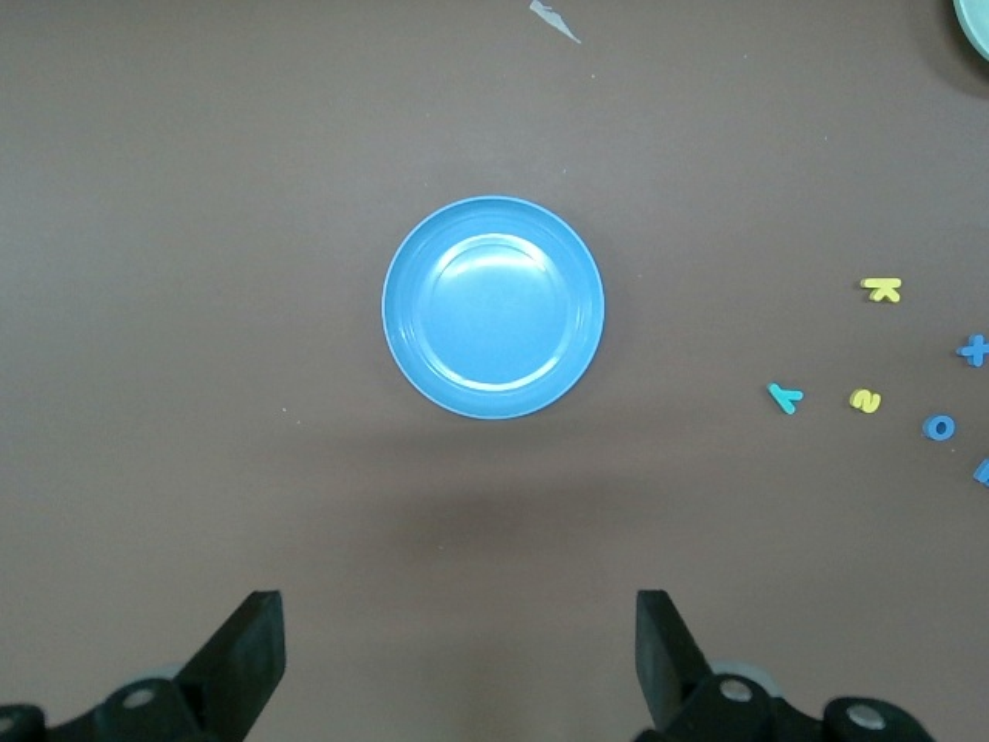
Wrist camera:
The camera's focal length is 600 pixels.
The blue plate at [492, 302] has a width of 196 mm.
